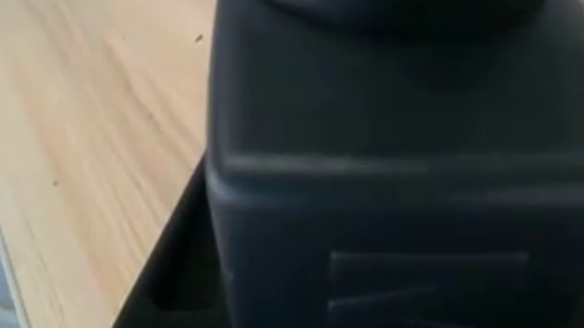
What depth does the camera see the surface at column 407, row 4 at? Its depth is about 54 millimeters.
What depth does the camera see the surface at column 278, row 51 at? Its depth is about 56 millimeters.
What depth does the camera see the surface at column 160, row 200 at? Its depth is about 305 millimeters.
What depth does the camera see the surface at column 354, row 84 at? Its depth is about 54 millimeters.
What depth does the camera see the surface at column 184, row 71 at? Its depth is about 369 millimeters.
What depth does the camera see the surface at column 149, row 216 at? Its depth is about 301 millimeters.
